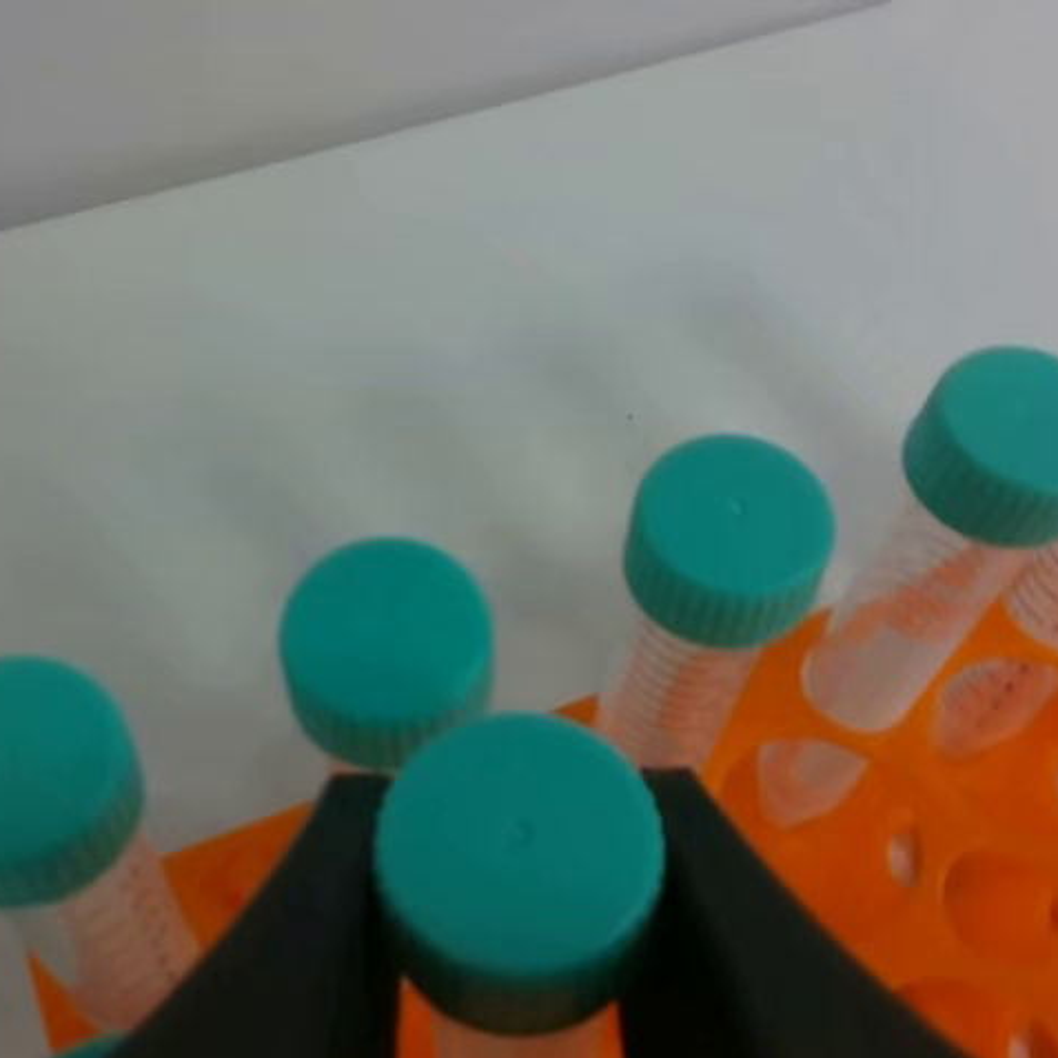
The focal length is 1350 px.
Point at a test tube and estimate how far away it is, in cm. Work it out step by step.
Pixel: (517, 868)
Edge pixels: (375, 888), (662, 888)
Size in the image = 662 − 375 = 287 px
Actual size ≈ 1.9 cm
Distance from the camera = focal length × actual size / size in the image = 1350 × 1.9 / 287 = 8.9 cm
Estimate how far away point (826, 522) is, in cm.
13.8
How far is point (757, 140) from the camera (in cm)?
35.4
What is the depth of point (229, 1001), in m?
0.077
